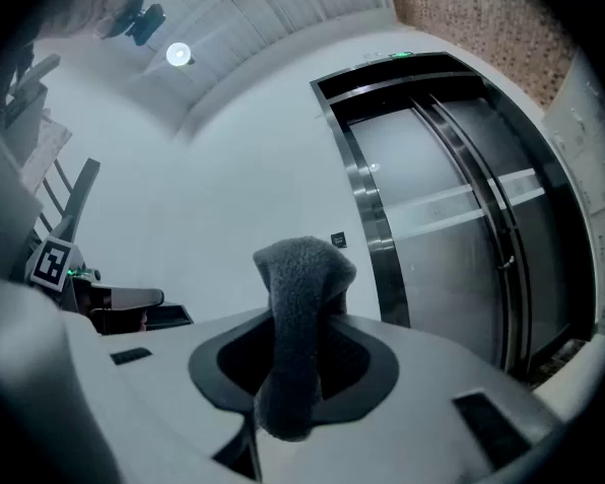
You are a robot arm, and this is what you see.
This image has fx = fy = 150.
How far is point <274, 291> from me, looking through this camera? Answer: Around 8.6 centimeters.
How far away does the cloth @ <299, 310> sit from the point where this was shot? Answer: Close to 8.3 centimeters.
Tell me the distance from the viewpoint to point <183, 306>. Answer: Estimated at 138.4 centimeters.
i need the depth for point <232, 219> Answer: It's 124.6 centimeters away.
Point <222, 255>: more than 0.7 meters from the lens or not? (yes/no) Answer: yes
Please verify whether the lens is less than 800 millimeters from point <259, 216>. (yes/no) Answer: no
